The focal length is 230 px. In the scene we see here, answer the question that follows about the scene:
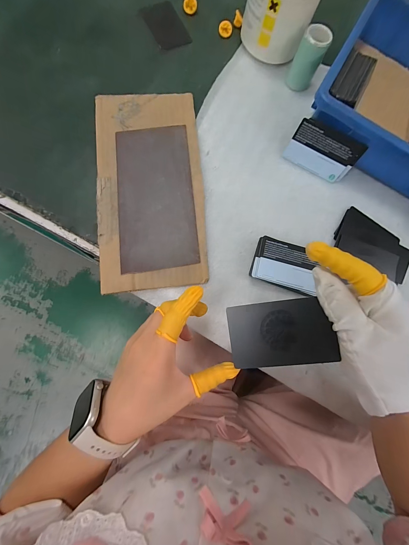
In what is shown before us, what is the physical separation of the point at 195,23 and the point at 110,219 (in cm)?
35.0

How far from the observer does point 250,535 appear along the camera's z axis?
186 millimetres

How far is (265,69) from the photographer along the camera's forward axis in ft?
1.17

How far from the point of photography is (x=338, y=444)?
368 millimetres

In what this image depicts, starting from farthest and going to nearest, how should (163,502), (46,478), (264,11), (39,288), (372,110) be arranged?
(39,288) → (372,110) → (264,11) → (46,478) → (163,502)

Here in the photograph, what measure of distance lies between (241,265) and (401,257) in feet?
0.74

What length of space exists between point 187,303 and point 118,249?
13.3 centimetres

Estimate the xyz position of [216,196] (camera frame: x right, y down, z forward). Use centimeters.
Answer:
(1.6, -10.5, 31.8)

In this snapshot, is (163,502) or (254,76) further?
(254,76)

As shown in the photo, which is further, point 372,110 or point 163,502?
point 372,110

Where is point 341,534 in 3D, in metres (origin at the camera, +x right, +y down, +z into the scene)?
(0.120, 0.230, 0.202)

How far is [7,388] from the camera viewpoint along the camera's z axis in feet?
2.92

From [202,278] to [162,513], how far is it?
216mm

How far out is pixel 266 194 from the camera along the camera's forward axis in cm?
32.9

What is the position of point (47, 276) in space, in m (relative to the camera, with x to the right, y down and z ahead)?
(-0.680, 0.017, 0.998)

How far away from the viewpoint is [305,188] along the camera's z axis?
0.34 meters

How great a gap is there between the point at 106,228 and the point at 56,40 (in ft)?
1.01

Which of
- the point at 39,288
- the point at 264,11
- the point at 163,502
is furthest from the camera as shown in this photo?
the point at 39,288

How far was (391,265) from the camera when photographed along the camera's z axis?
313 millimetres

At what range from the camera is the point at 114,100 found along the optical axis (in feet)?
1.04

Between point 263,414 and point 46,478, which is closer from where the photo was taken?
point 46,478

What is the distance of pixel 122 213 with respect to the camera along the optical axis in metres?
0.29

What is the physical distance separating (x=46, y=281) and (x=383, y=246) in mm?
1151
